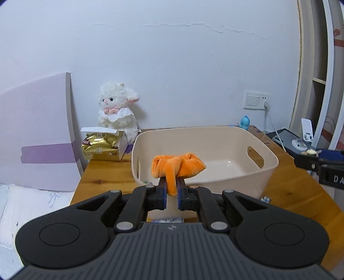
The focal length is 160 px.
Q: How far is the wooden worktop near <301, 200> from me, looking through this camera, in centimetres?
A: approx. 30.7 cm
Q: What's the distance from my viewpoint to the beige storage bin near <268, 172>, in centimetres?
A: approx. 26.6 cm
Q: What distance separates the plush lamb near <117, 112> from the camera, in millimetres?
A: approx. 535 mm
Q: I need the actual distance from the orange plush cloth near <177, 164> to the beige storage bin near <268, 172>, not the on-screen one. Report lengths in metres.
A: approx. 0.224 m
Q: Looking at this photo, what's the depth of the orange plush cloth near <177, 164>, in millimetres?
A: approx. 142 mm
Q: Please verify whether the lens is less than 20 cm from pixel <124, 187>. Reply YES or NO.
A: NO
